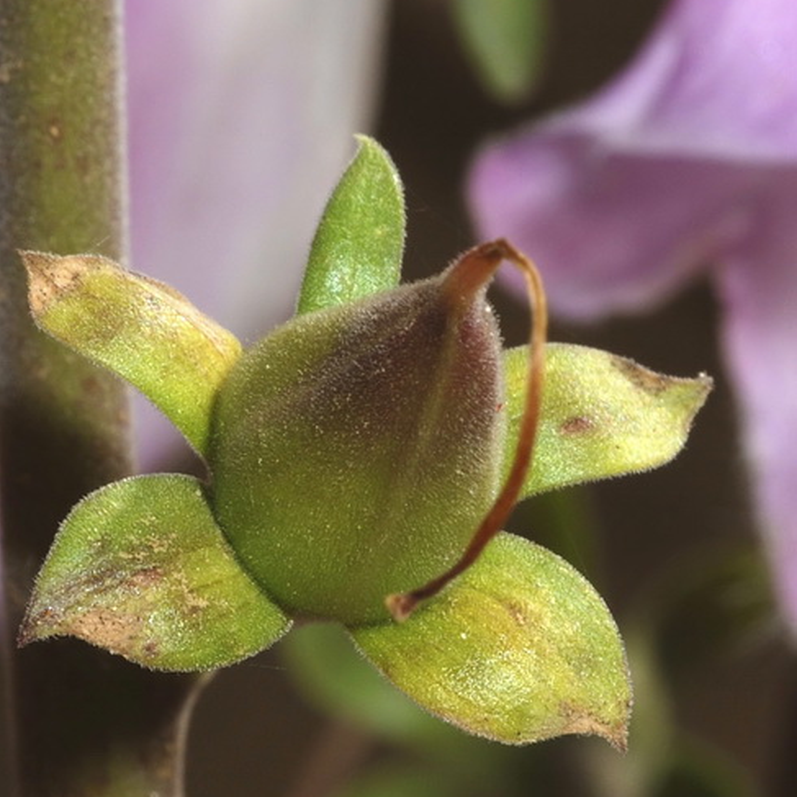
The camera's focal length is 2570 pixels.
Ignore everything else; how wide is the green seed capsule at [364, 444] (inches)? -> Around 0.3 inches across.
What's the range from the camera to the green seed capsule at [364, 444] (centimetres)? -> That's 7.5 centimetres.
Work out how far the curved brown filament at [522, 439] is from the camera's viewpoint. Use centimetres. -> That's 7.4 centimetres.
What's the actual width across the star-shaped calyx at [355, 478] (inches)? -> Around 0.7 inches across.
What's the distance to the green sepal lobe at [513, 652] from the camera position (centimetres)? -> It's about 7.8 centimetres away.
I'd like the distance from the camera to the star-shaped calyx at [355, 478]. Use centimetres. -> That's 7.6 centimetres.
